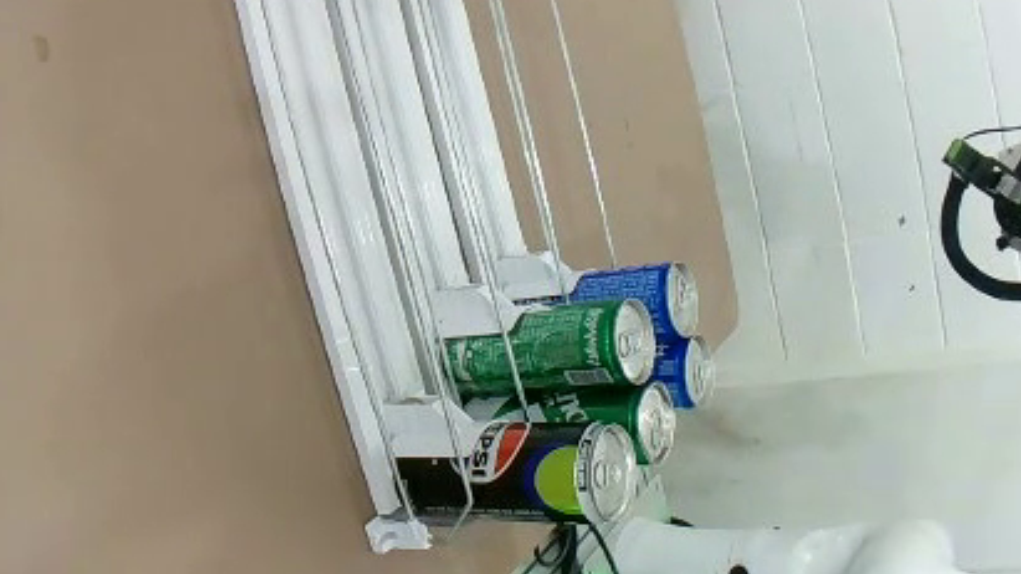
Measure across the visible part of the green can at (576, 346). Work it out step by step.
Real span ≈ 13.1 cm
Edges: (449, 358), (654, 339)
Span in the image = √((654 − 449)² + (358 − 339)²) = 206 px
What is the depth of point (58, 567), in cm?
34.0
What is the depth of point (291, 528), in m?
0.47
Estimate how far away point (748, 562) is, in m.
0.97
